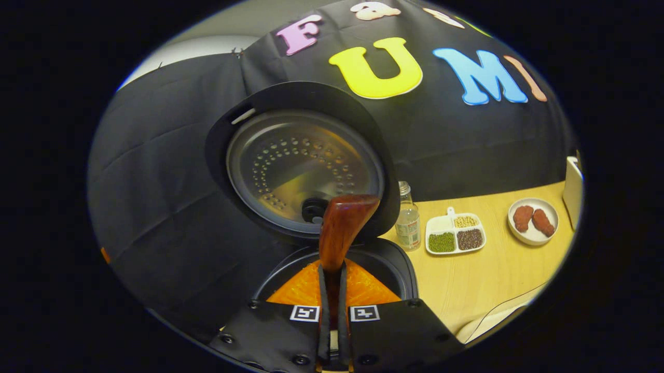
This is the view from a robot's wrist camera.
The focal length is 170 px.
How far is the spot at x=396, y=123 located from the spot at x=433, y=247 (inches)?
19.1 inches
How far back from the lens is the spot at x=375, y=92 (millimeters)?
514 millimeters
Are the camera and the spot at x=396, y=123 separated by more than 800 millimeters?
no
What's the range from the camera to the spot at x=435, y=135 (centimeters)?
50.9 centimeters
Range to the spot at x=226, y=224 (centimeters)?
65.5 centimeters
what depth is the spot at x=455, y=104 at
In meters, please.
0.420 meters
